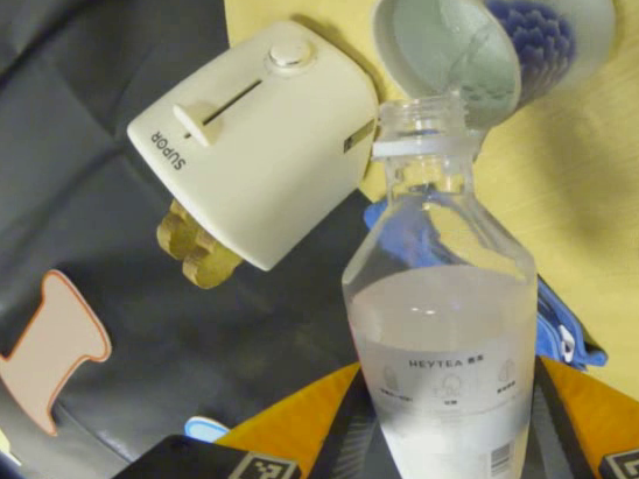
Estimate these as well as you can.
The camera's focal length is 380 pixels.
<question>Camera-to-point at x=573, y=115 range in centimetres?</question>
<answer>15.9 cm</answer>
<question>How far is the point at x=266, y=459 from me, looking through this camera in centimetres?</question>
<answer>8.1 cm</answer>
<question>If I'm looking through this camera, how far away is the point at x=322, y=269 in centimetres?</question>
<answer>44.3 cm</answer>
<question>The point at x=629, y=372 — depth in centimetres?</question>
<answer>34.5 cm</answer>
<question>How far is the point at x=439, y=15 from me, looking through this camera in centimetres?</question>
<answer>12.5 cm</answer>
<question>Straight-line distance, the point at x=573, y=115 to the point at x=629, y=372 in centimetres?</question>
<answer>44.0 cm</answer>
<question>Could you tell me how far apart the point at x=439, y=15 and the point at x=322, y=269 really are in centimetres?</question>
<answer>35.3 cm</answer>
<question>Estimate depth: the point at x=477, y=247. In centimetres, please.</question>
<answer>9.5 cm</answer>
